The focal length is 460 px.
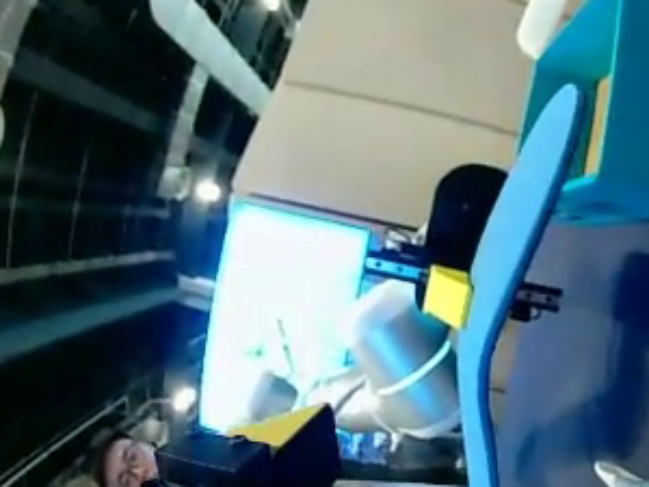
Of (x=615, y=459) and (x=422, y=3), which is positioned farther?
(x=422, y=3)

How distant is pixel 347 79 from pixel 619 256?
6.589 ft

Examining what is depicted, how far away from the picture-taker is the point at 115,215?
17.030 feet

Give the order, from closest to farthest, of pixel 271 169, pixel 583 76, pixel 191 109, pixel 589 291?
pixel 589 291
pixel 583 76
pixel 271 169
pixel 191 109

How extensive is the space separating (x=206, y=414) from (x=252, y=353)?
37.4 centimetres

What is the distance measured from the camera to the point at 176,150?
578.6 centimetres

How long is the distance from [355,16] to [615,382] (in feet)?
7.65

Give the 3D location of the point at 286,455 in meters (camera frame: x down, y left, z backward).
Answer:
(0.045, 0.011, -0.093)

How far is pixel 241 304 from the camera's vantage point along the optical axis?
2.02 metres

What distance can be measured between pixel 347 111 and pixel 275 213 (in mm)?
667

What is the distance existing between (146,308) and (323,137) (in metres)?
4.76

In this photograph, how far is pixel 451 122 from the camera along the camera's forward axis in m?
2.26

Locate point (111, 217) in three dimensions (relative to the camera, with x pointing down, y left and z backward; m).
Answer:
(-0.298, 2.661, -5.133)

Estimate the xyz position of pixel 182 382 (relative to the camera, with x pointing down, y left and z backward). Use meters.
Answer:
(1.890, 2.170, -6.192)

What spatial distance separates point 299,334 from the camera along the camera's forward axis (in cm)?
198.4

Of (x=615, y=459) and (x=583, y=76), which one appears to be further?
(x=583, y=76)

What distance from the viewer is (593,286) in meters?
0.61

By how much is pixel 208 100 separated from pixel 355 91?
4220 mm

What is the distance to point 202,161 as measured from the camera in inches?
243.55

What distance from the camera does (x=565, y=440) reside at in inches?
23.59

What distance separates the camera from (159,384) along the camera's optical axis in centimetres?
619.9

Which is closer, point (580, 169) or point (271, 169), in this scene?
point (580, 169)

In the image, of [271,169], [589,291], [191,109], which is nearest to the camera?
[589,291]
